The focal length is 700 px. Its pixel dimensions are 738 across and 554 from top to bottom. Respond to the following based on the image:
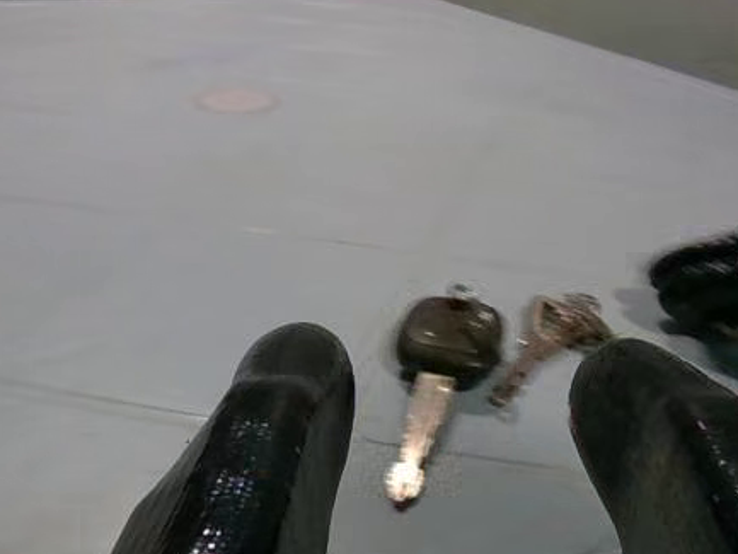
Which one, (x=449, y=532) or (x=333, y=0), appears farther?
(x=333, y=0)

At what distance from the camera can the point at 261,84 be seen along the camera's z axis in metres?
0.507

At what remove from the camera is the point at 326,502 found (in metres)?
0.084

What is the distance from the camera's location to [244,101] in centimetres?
46.9

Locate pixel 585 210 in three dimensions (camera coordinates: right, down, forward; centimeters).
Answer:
(10.8, -3.3, 33.9)

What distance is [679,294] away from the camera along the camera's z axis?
0.784 feet

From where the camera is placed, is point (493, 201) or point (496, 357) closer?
point (496, 357)

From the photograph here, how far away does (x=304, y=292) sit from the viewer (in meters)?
0.266

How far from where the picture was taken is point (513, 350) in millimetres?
235

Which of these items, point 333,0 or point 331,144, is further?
point 333,0

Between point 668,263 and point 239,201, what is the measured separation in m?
0.193

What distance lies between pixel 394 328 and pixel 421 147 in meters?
0.188

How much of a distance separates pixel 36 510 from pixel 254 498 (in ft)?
0.456

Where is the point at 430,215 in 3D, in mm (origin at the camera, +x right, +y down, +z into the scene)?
(30, -29, 327)

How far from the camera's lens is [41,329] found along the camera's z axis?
0.791 ft

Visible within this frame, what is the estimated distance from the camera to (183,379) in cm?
22.0

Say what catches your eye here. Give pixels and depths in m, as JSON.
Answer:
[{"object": "keys", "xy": [459, 360], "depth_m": 0.217}]

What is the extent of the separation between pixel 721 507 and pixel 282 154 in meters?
0.350
